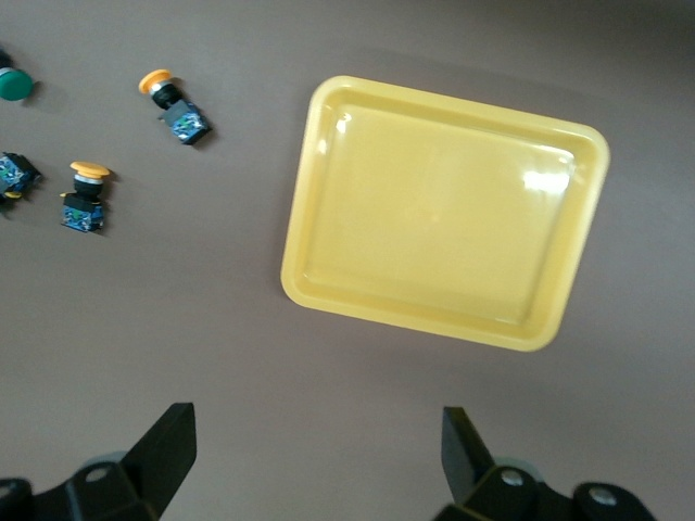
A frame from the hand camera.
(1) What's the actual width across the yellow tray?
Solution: The yellow tray has a width of 33.8 centimetres.
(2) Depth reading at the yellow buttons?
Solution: The z-distance from the camera to the yellow buttons is 49.6 centimetres.
